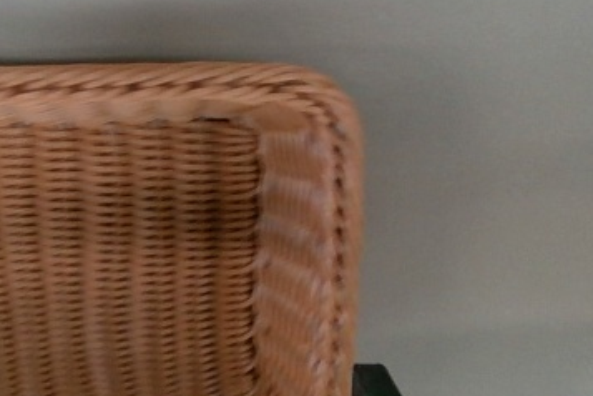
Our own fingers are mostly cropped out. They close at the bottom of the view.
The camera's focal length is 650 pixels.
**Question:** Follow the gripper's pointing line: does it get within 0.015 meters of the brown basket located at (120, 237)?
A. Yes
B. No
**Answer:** B

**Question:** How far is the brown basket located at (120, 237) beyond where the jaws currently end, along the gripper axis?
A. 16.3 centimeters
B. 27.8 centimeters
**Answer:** A

